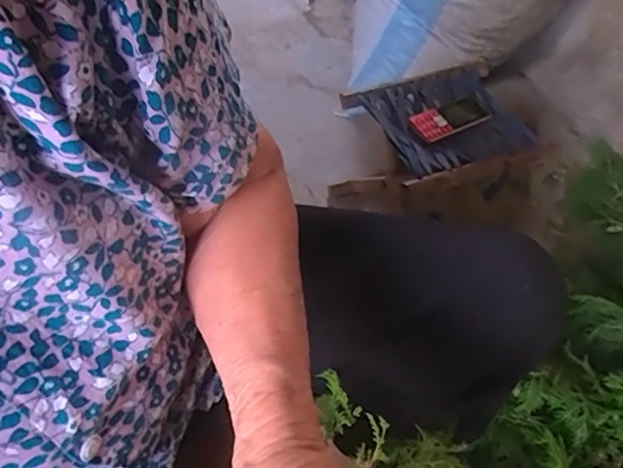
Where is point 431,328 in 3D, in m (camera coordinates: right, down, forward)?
(0.094, 0.074, 0.436)

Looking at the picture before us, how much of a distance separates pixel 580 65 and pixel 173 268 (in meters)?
1.17

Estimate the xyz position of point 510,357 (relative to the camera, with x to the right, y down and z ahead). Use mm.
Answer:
(146, 90, 409)

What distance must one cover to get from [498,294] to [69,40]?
0.33 meters

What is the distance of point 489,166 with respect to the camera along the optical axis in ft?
2.57

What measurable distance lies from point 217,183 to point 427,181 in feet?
1.63

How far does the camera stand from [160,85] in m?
0.24

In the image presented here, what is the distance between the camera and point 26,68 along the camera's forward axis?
0.20 m

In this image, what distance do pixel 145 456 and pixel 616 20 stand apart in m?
1.19

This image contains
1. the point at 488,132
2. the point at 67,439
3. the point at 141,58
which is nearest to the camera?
the point at 141,58

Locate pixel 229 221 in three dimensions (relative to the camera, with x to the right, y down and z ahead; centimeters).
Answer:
(-4.6, -0.7, 31.6)

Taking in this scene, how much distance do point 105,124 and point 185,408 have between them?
0.679 feet

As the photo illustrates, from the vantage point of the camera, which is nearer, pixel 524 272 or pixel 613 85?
pixel 524 272

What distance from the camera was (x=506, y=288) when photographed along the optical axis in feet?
1.34

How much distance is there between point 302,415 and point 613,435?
22.52 inches

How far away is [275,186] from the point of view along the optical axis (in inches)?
13.39

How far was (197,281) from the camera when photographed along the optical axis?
31.4cm

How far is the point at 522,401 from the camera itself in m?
0.72

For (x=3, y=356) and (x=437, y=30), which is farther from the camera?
(x=437, y=30)

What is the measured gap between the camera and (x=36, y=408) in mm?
259

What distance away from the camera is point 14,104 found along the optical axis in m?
0.20

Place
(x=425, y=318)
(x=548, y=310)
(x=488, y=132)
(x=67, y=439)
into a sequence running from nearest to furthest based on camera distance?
1. (x=67, y=439)
2. (x=548, y=310)
3. (x=425, y=318)
4. (x=488, y=132)

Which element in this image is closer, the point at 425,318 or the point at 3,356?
the point at 3,356
